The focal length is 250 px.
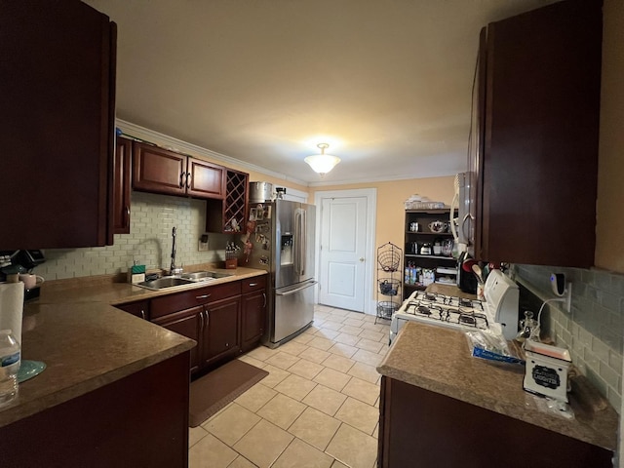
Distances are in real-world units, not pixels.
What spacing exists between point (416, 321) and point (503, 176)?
3.33 feet

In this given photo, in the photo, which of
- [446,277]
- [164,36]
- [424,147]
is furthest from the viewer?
[446,277]

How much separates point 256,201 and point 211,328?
5.15ft

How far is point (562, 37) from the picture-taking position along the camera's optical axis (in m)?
0.83

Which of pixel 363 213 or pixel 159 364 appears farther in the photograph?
pixel 363 213

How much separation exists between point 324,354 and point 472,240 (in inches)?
89.9

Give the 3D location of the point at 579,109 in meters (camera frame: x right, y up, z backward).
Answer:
(0.88, 0.41, -0.81)

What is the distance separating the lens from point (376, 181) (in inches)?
165

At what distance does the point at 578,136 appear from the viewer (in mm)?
816

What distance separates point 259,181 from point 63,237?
9.09 feet

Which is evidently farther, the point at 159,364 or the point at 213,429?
the point at 213,429

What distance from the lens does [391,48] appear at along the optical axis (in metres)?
1.23

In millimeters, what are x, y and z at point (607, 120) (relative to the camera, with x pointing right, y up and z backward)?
(905, 348, -762)

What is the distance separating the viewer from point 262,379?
2322mm

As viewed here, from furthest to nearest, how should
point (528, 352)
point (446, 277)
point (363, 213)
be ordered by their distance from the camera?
point (363, 213) → point (446, 277) → point (528, 352)

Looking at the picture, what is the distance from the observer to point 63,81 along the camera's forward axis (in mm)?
754

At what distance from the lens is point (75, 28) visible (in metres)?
0.77

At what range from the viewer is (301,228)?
3365mm

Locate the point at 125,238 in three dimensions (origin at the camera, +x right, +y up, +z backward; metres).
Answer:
(-1.78, -0.04, -2.37)

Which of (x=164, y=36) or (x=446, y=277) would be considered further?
(x=446, y=277)

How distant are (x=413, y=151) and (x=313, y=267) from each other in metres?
2.03

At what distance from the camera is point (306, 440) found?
5.45ft

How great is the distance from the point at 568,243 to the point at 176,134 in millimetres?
2911
